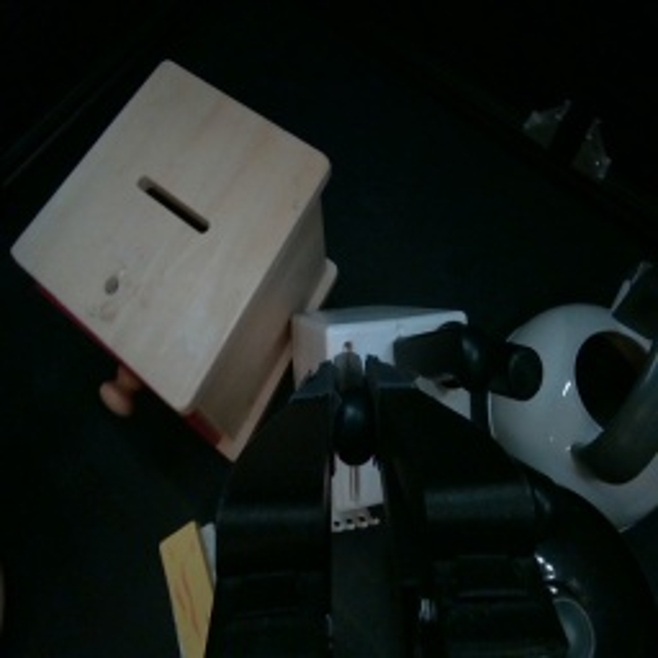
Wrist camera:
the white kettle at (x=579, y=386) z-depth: 27.1 cm.
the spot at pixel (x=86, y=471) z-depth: 34.1 cm.
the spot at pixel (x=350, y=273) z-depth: 37.4 cm.
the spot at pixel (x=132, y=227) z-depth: 27.3 cm.
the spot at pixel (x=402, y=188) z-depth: 40.2 cm.
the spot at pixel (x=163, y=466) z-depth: 33.6 cm.
